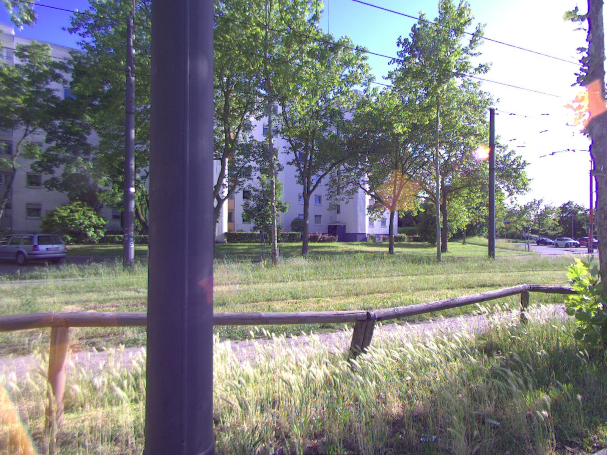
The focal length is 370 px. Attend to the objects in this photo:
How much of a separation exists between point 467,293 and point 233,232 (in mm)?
35570

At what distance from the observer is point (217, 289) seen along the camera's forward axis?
27.9 feet

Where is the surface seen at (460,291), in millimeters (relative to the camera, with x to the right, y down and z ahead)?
(3715, 1443, 8578)

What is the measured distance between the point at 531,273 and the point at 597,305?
926 cm

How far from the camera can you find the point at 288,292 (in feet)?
27.5

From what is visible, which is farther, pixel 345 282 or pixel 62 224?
pixel 62 224

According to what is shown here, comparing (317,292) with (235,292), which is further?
(317,292)

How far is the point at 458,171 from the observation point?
32.2m

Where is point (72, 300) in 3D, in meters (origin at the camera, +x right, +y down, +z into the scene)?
(-4.54, 1.39, 7.68)

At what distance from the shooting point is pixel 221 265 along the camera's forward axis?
552 inches

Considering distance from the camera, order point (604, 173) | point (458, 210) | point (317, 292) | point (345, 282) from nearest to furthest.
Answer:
point (604, 173), point (317, 292), point (345, 282), point (458, 210)

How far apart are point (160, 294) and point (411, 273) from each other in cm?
833

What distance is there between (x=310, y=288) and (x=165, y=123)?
7.46m

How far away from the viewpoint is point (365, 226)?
5243cm

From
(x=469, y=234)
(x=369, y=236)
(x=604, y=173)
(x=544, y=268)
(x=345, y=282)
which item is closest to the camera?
(x=604, y=173)

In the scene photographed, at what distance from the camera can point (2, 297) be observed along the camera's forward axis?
794cm

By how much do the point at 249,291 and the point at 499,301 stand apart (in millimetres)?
5255

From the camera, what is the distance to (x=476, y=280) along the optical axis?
10472mm

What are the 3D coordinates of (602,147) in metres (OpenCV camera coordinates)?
(3.43, -0.88, 4.07)

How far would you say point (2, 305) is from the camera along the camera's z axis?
22.0 ft

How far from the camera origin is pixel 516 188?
3102 cm

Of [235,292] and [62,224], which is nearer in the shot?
[235,292]

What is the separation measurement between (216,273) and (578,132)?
9.44 metres
